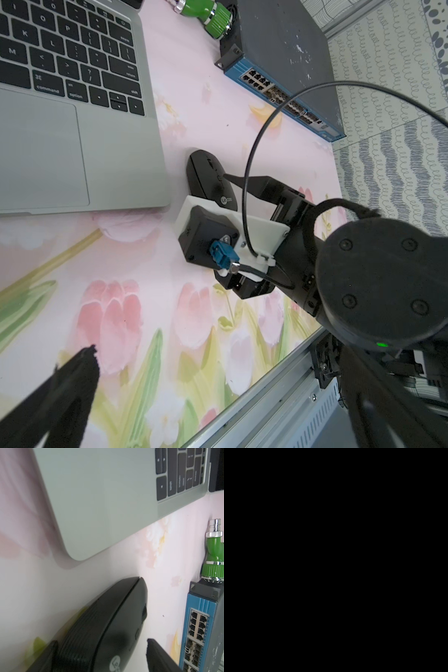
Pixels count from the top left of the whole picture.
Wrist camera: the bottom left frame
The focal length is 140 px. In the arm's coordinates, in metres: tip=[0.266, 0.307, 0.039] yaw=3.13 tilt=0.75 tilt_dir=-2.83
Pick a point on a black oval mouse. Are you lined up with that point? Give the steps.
Black oval mouse: pixel (98, 629)
Spot straight below the gripper: (103, 647)
Error right in the picture ≈ -0.008 m
Error up in the picture ≈ 0.019 m
Picture right, in the arm's axes = (cos(yaw), sin(yaw)) = (cos(3.13), sin(3.13)) = (-1.000, 0.012)
Picture up, in the arm's axes = (-sin(yaw), cos(yaw)) = (-0.012, -1.000)
Move = error right * picture right + error up * picture up = -0.008 * (-1.000, 0.012) + 0.019 * (-0.012, -1.000) = (0.008, -0.019) m
Target = tip + move = (0.266, 0.307) + (0.008, -0.019) = (0.274, 0.288) m
Length of the move = sqrt(0.008^2 + (-0.019)^2) = 0.021 m
Lined up (within 0.02 m)? 0.021 >= 0.02, so no
